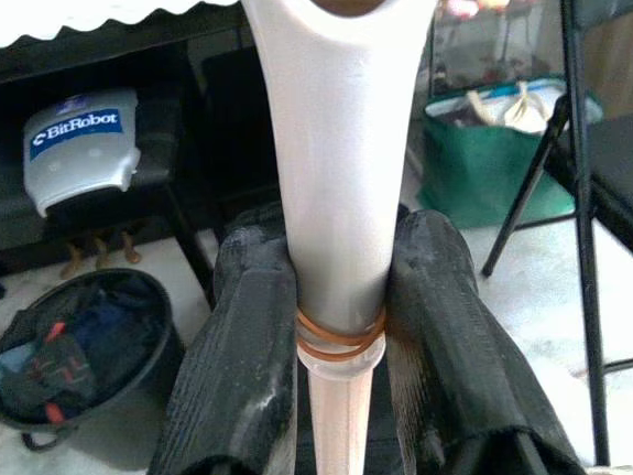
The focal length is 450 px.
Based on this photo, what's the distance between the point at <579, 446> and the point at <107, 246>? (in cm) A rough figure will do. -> 114 cm
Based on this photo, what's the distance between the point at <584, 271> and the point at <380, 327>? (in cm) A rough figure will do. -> 65 cm
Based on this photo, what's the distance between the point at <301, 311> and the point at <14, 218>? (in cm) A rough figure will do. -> 74 cm
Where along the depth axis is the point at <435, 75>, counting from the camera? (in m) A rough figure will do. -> 1.20 m
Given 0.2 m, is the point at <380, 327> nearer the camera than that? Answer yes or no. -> yes
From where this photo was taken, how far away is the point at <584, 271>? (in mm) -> 635 mm
